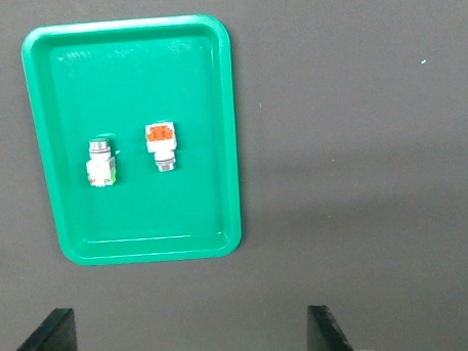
L/R of the green tray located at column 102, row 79 w.r.t. gripper ... left
approach-axis distance from the gripper tips to the green tray (cm) ... 38
wrist cam up-down from the gripper's centerline to the green tray (cm) ... up 17
